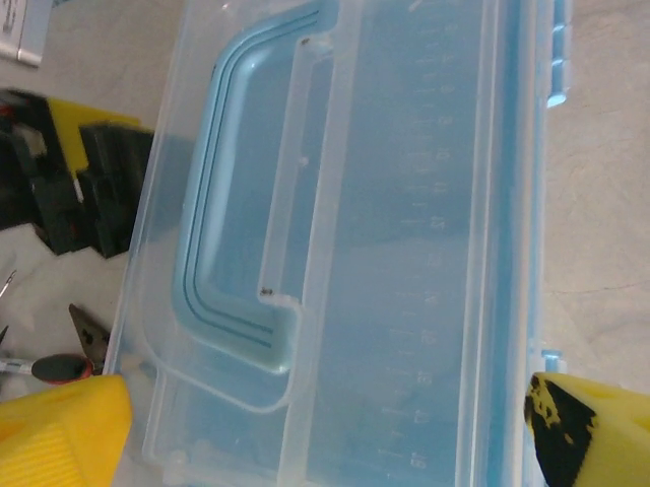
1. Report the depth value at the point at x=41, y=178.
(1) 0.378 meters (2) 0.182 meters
(2) 0.182 meters
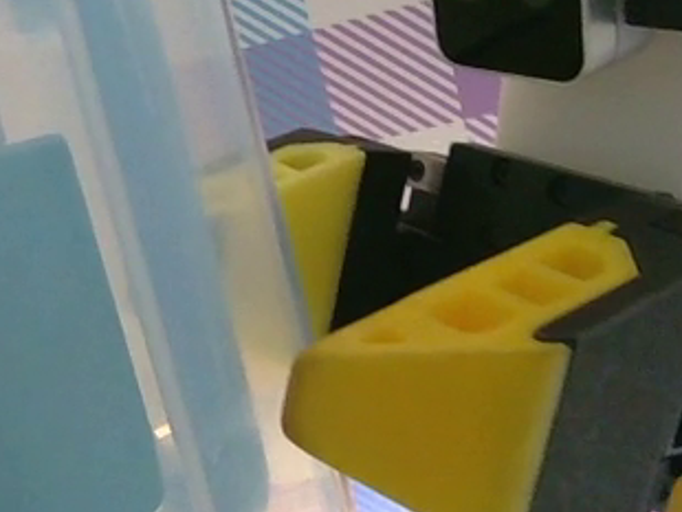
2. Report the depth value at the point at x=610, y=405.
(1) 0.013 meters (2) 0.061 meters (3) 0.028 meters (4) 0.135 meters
(4) 0.135 meters
